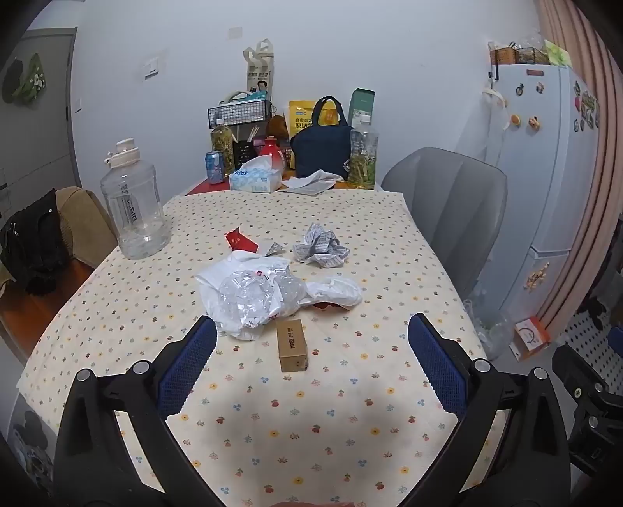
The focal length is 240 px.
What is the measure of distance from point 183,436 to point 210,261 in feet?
0.930

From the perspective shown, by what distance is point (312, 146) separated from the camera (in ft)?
2.392

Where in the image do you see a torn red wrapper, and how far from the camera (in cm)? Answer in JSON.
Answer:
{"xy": [239, 240], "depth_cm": 41.5}

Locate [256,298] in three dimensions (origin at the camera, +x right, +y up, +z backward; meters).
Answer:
(-0.059, -0.053, -0.253)

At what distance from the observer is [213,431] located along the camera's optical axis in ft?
0.512

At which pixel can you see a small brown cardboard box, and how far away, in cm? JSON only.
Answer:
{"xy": [292, 345], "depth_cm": 21.4}

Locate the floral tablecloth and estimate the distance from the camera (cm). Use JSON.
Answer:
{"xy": [311, 429], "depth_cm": 16.7}

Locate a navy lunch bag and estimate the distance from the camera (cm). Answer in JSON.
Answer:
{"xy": [321, 150], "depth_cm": 73.0}

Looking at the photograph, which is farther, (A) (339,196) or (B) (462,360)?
(A) (339,196)

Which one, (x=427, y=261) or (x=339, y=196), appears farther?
(x=339, y=196)

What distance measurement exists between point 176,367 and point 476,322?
48.23 inches

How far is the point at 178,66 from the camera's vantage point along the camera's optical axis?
77.4cm

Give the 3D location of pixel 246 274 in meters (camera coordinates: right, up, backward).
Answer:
(-0.077, -0.030, -0.277)

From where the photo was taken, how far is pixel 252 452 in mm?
144

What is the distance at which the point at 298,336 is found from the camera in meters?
0.224

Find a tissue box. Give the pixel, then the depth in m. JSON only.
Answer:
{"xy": [255, 179], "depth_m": 0.637}

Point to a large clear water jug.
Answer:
(132, 203)

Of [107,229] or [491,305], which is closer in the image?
[107,229]

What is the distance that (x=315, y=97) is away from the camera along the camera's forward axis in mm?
914

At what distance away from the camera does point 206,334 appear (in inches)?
3.87

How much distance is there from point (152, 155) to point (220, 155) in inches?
24.88

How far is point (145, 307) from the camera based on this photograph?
10.97 inches

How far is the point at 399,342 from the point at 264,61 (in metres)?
1.039
